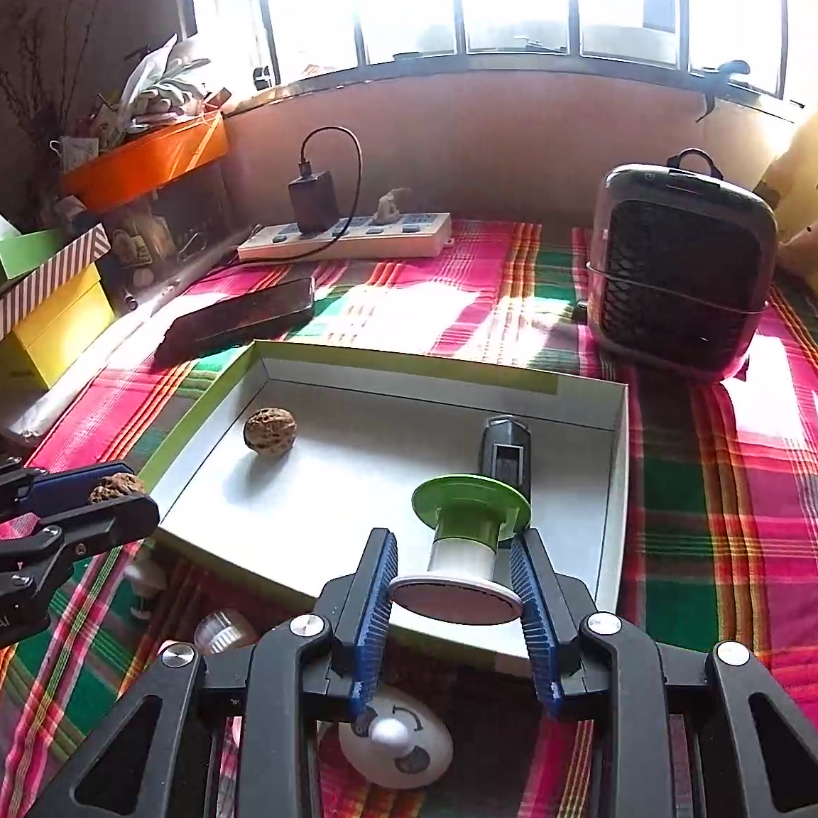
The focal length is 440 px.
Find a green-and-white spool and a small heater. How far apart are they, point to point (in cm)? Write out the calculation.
Green-and-white spool: pixel (473, 512), depth ≈ 11.2 cm
Small heater: pixel (683, 249), depth ≈ 20.7 cm
Offset across the image ≈ 17.8 cm
Depth offset = 20.7 − 11.2 = 9.5 cm
Straight-line distance = √(offset across the image² + depth offset²) = √(17.8² + 9.5²) = 20.2 cm
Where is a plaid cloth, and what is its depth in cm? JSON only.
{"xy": [781, 521], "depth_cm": 18.6}
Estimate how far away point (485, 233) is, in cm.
45.9
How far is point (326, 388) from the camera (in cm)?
28.3
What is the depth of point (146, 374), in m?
0.33
